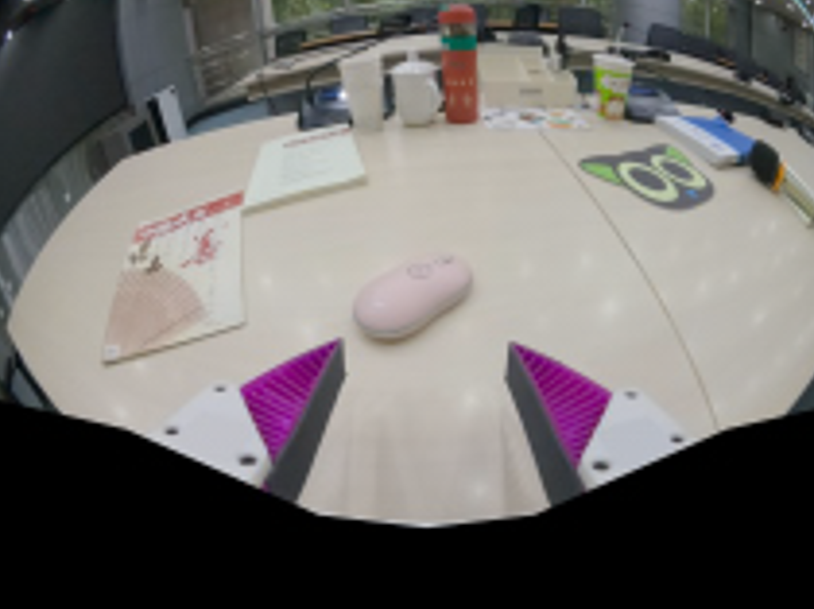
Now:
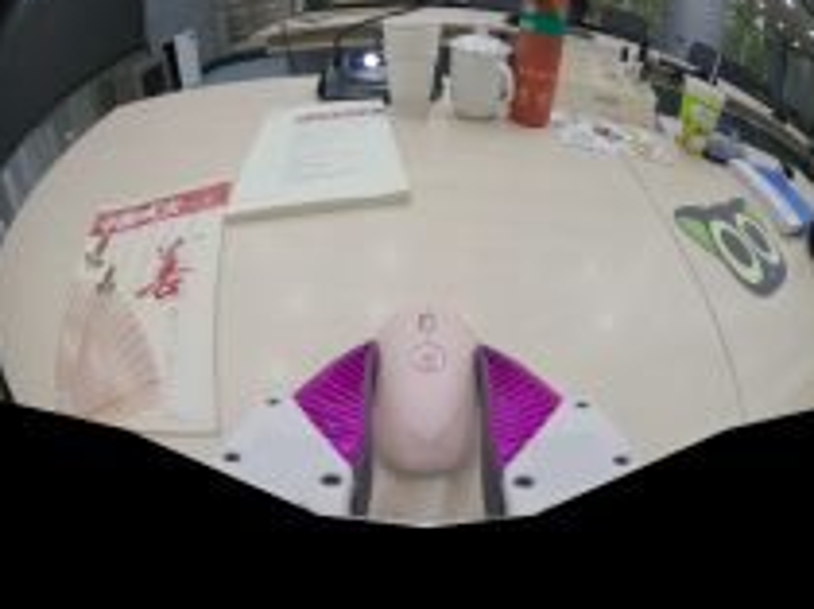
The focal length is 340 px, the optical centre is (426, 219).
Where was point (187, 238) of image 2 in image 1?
[216, 227]
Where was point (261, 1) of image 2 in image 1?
[233, 52]
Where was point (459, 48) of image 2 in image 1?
[398, 73]
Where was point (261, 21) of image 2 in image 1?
[236, 71]
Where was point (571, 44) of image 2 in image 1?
[496, 52]
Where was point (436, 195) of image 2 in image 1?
[386, 177]
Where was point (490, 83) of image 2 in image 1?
[424, 96]
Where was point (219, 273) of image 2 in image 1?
[242, 241]
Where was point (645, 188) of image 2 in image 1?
[556, 150]
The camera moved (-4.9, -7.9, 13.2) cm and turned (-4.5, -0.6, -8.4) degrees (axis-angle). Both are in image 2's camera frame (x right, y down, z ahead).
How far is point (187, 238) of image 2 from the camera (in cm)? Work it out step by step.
In image 1: (216, 227)
Lens distortion: too large to triangulate
Depth ≈ 26.4 cm
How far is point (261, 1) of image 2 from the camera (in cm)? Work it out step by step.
In image 1: (233, 52)
Lens distortion: too large to triangulate
Depth ≈ 380.3 cm
